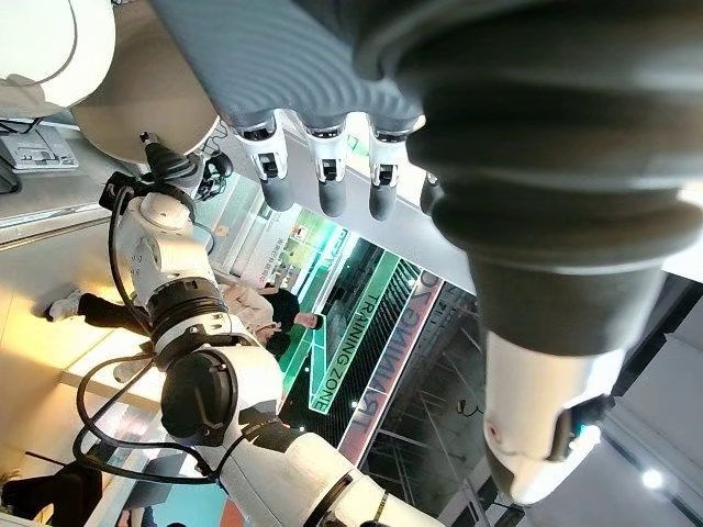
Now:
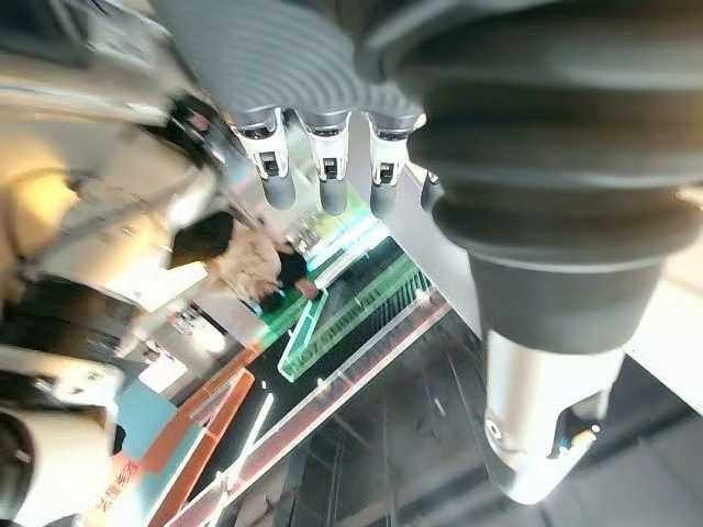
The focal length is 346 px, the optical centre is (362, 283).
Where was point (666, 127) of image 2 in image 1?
on the gripper
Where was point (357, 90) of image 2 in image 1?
on the gripper
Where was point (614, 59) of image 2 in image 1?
on the gripper
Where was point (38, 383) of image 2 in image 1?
moved
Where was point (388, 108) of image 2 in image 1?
on the gripper
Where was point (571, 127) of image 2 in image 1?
on the gripper
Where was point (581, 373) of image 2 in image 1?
on the gripper
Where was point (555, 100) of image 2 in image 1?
on the gripper
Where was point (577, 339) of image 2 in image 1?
on the gripper
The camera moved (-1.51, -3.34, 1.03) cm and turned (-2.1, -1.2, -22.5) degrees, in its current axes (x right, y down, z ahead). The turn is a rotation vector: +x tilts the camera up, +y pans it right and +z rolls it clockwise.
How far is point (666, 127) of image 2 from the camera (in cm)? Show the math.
Same point in image 1: it moves with the camera, so can't triangulate
Depth ≈ 4.8 cm
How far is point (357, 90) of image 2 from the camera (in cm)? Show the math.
Same point in image 1: it moves with the camera, so can't triangulate
Depth ≈ 7.7 cm
